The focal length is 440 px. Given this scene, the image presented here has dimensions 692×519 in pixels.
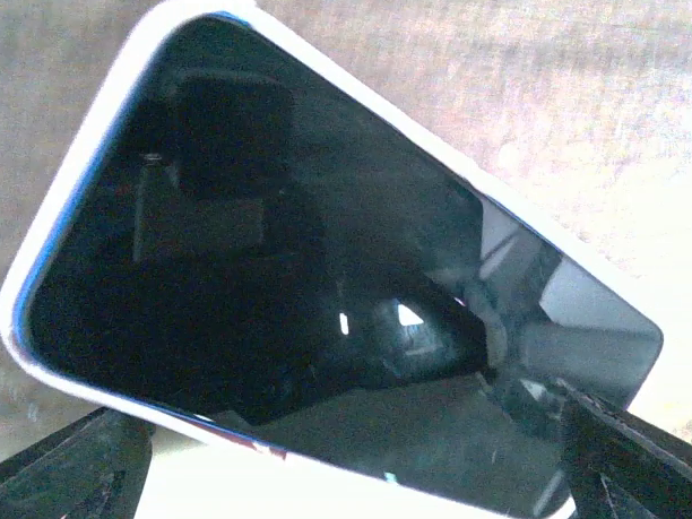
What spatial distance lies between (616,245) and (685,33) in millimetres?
57

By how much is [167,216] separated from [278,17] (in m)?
0.044

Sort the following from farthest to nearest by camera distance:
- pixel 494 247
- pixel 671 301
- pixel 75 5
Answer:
pixel 671 301
pixel 494 247
pixel 75 5

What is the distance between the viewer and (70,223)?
0.266 feet

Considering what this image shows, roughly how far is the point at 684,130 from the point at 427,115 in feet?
0.261

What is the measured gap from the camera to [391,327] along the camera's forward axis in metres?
0.102

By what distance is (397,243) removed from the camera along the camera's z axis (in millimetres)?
97

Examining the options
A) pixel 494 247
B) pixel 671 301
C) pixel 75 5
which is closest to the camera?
pixel 75 5

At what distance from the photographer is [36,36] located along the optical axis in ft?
0.251

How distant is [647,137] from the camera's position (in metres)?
0.118

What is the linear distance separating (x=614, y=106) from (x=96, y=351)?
0.440ft

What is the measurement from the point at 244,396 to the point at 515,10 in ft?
0.343

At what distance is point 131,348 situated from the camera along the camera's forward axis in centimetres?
8.8

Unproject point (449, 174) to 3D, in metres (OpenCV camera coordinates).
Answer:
(0.023, -0.018, 0.096)

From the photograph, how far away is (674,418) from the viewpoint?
0.498ft

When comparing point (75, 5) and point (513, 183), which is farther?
point (513, 183)

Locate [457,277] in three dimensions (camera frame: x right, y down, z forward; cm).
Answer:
(2.6, 0.4, 10.3)

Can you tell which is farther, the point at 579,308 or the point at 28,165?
the point at 579,308

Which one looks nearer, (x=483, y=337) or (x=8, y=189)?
(x=8, y=189)

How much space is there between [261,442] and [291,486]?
26 millimetres

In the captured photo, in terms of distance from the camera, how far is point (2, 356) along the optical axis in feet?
0.286

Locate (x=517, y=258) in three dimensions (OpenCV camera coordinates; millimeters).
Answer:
(41, 0, 106)

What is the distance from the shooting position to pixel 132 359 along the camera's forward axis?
0.088 m
